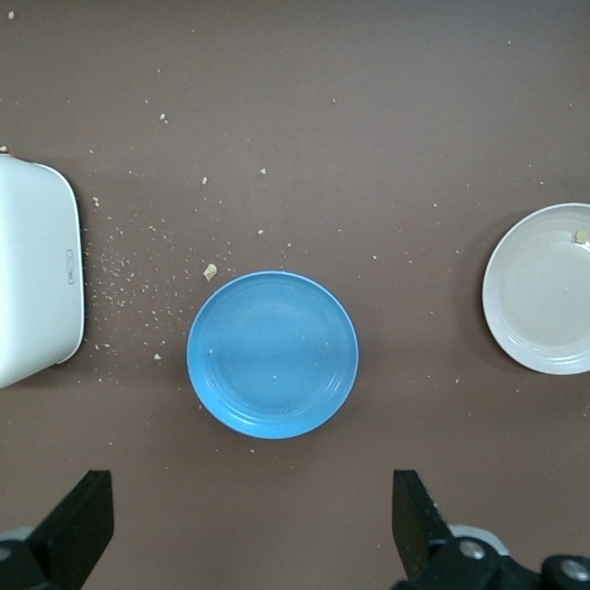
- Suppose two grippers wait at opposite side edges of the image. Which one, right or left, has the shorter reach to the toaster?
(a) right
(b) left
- (b)
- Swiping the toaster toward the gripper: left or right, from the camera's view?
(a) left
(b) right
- (b)
